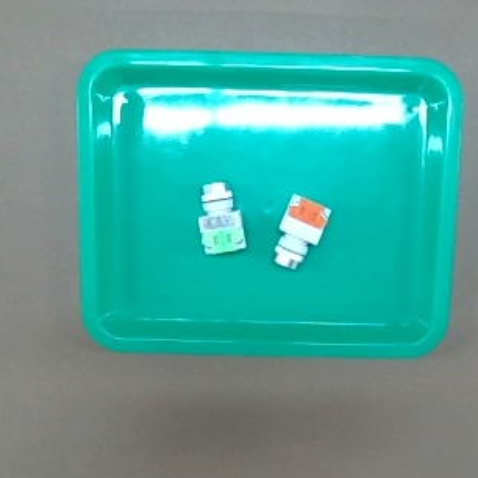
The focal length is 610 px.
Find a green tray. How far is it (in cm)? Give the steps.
Pixel: (347, 131)
Edge pixels: (79, 200), (454, 207)
Span in pixels = √((454 - 79)² + (207 - 200)²) = 375 px
Real span ≈ 33.0 cm
Depth = focal length · real span / span in pixels = 610 · 33.0 / 375 = 53.7 cm
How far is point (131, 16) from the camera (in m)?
0.532
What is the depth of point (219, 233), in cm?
53.5
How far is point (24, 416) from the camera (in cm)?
58.9
